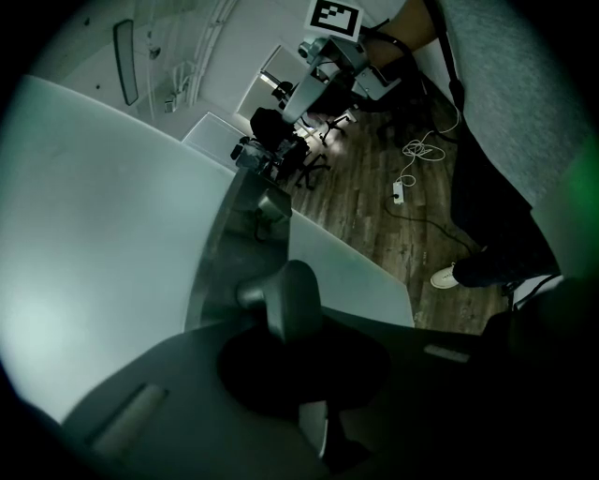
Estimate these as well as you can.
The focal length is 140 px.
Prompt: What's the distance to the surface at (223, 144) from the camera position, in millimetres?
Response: Approx. 2581 millimetres

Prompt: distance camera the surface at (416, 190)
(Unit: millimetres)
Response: Approx. 889 millimetres

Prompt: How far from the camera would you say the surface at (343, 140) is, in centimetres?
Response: Approx. 182 centimetres

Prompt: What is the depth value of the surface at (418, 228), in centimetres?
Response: Approx. 81 centimetres

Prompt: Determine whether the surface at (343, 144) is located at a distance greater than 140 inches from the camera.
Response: No

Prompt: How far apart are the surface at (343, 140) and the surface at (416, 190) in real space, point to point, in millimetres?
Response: Approx. 1454 millimetres

